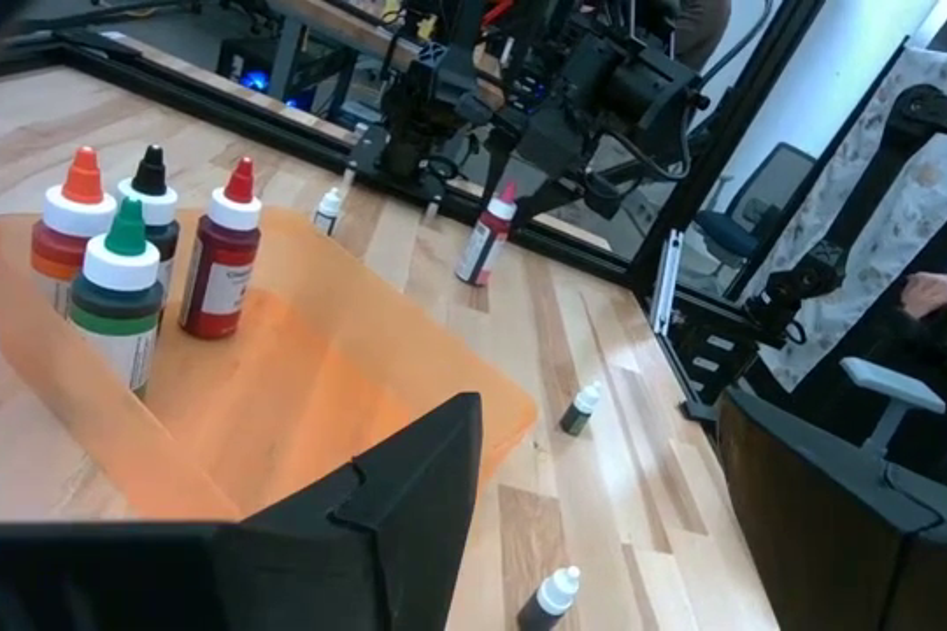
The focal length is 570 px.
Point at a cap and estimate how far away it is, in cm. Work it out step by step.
Pixel: (121, 256)
Edge pixels: (121, 204), (121, 290)
Apparent size = 290 - 204 = 86 px
Physical size ~ 3.9 cm
Depth = focal length * physical size / apparent size = 570 * 3.9 / 86 = 25.8 cm
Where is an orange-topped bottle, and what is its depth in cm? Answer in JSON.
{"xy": [79, 207], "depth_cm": 27.0}
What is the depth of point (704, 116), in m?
0.759
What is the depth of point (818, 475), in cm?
7.2
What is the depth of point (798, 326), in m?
0.976
